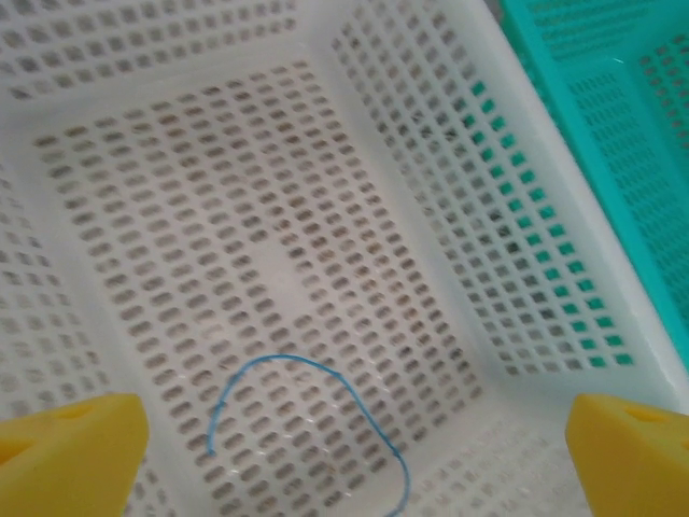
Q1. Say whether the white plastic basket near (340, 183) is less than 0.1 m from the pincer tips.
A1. no

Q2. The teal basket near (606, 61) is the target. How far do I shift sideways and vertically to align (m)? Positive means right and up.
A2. [0.229, 0.070]

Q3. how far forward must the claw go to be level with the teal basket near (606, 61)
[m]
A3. 0.355

